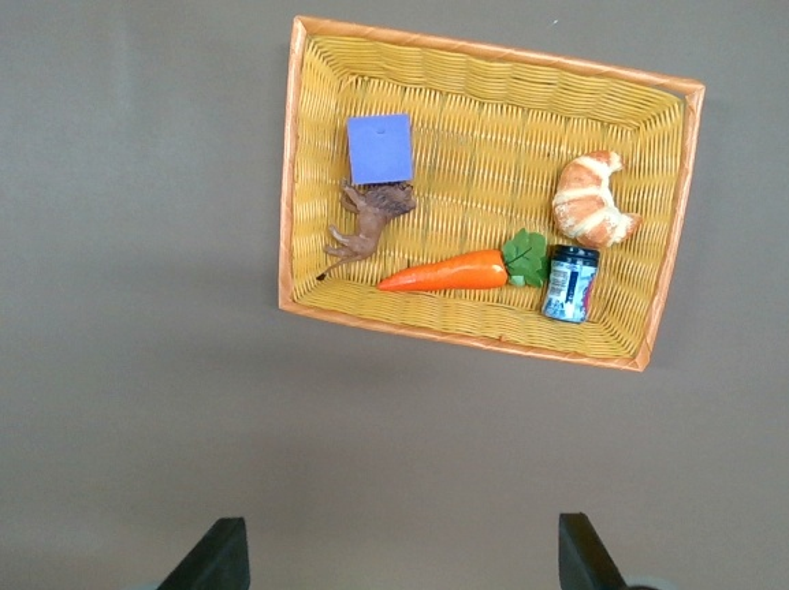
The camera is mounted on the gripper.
Q: how wide the basket is, in inches? Just the number.
A: 16
Q: What is the maximum extent of the small dark can, in inches? Just the number.
A: 3
